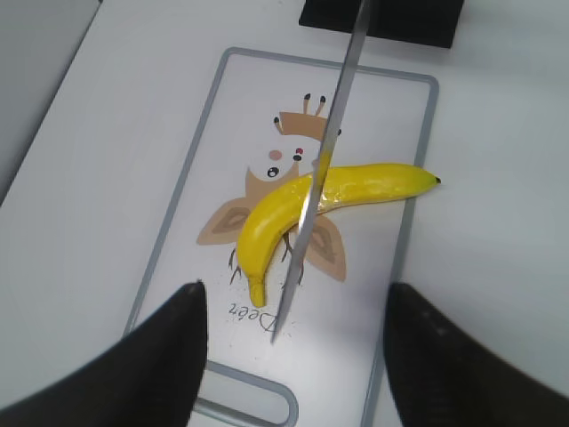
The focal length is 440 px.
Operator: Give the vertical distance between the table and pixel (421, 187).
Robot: 0.8 inches.
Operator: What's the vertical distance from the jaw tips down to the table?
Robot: 10.4 inches.
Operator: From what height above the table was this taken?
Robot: 15.2 inches.
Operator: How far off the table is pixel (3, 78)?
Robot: 2.0 inches.
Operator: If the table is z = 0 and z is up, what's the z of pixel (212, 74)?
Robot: 0.0 inches.
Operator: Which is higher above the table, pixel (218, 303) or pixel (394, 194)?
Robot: Pixel (394, 194).
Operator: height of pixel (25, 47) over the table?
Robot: 1.8 inches.
